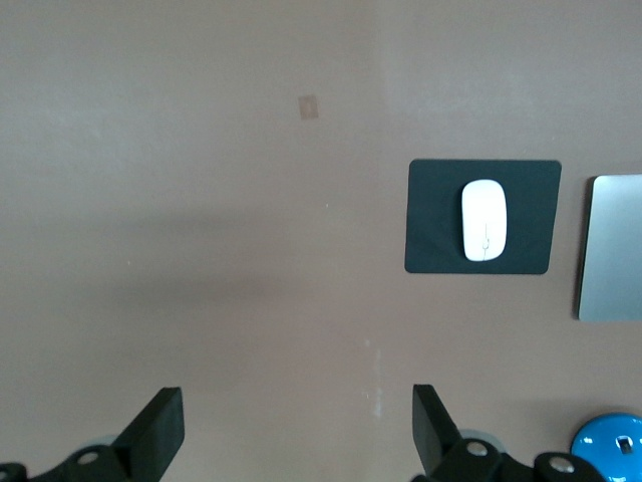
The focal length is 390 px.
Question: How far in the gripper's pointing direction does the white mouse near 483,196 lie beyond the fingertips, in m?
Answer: Looks like 0.371 m.

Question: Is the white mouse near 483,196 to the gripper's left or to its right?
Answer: It's right for the white mouse near 483,196.

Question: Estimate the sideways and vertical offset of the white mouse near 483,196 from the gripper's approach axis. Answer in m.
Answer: Shift 0.225 m right and 0.096 m up.

